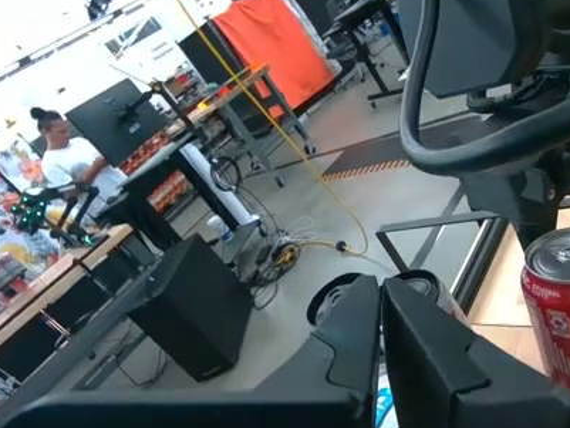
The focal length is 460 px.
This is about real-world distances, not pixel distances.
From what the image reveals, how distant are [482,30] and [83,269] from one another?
2.75 meters

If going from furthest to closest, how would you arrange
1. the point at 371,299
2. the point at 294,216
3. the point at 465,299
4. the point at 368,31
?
the point at 368,31, the point at 294,216, the point at 465,299, the point at 371,299

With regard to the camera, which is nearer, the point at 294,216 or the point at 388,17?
the point at 294,216

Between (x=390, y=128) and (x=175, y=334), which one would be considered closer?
(x=175, y=334)

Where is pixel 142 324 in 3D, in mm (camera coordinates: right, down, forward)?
(-691, 548, 2357)

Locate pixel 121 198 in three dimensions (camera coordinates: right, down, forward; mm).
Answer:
(-1049, -101, 3130)

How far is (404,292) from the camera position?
0.305 ft

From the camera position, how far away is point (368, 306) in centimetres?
8.5

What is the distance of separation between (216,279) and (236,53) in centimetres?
298.4

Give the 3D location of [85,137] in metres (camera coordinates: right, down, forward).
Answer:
(-1.172, -0.457, 2.887)

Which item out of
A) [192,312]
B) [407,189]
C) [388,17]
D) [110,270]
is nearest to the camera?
[192,312]

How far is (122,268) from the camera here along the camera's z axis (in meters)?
3.16

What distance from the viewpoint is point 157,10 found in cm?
513.1

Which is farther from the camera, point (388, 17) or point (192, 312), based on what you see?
point (388, 17)

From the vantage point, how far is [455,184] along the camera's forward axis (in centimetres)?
255.7

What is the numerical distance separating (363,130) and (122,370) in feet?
9.39

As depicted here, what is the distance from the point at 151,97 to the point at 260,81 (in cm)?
168.0

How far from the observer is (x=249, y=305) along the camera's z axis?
288.7cm

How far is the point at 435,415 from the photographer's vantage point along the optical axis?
2.50 inches

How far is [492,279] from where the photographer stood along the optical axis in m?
0.54

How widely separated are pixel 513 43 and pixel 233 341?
2520 mm

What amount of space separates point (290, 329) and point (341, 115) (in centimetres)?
335.4

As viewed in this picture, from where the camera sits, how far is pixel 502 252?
0.56 meters
